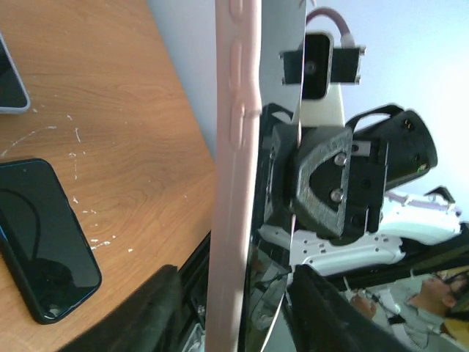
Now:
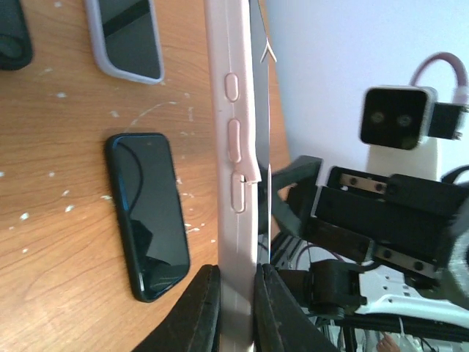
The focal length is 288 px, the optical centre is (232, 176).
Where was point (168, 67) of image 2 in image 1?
[38, 94]
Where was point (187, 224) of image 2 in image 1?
[93, 240]
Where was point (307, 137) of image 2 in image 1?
hidden
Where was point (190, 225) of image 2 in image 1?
[97, 240]
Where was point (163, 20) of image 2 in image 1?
[23, 49]
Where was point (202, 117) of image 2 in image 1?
[93, 135]
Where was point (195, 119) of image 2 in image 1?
[84, 139]
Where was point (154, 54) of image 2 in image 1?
[14, 84]
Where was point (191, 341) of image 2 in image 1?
on the gripper
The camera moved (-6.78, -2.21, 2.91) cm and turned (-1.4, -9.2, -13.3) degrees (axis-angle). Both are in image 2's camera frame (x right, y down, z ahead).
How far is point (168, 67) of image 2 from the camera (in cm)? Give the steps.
Same point in image 1: (38, 94)
Lens distortion: small
Corrected for the turn = (38, 94) rotated by (1.4, 9.2, 13.3) degrees = (120, 59)
Disparity in x = 120 − 168 = -48 px
Pixels from centre = 120 − 232 = -112 px
Depth = (focal length × move right − pixels from centre × move ahead) ÷ disparity = (288 × (-6.78) − (-112) × 2.91) ÷ (-48) = (-1952.64 − (-325.92)) ÷ (-48) = -1626.72 ÷ (-48) = 33.9 cm
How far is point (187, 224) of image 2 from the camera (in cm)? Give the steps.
Same point in image 1: (93, 240)
Lens distortion: small
Corrected for the turn = (93, 240) rotated by (1.4, 9.2, 13.3) degrees = (137, 203)
Disparity in x = 137 − 187 = -50 px
Pixels from centre = 137 − 232 = -95 px
Depth = (focal length × move right − pixels from centre × move ahead) ÷ disparity = (288 × (-6.78) − (-95) × 2.91) ÷ (-50) = (-1952.64 − (-276.45)) ÷ (-50) = -1676.19 ÷ (-50) = 33.5 cm
